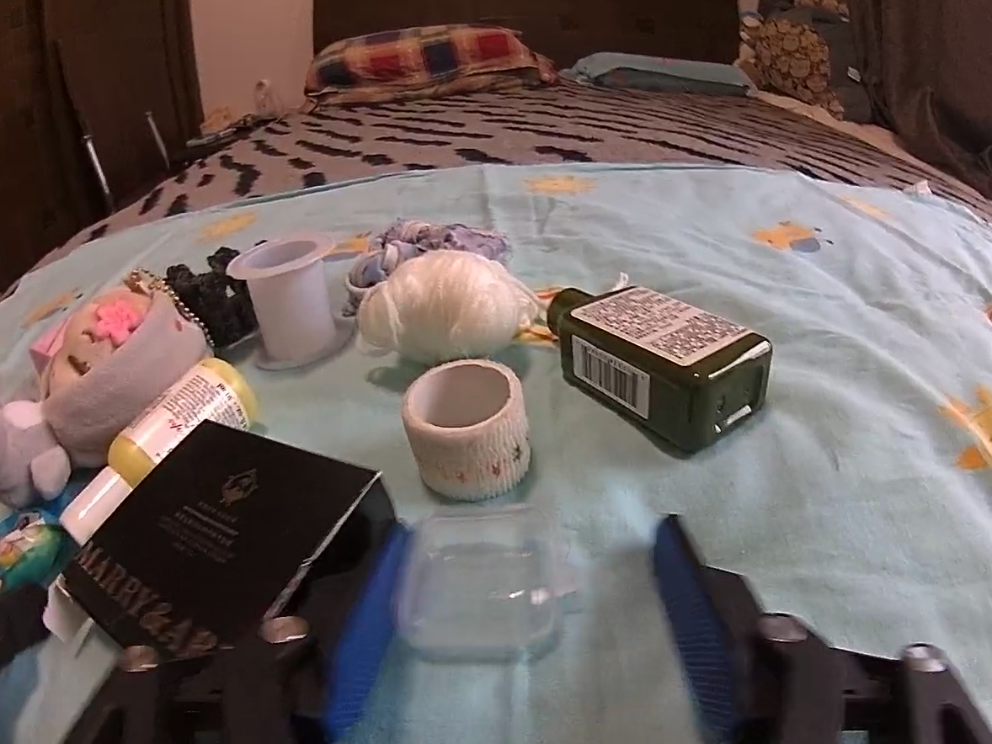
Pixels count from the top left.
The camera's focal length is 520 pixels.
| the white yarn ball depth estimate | 6 inches |
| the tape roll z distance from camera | 5 inches |
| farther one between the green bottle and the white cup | the white cup |
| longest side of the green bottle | 3 inches |
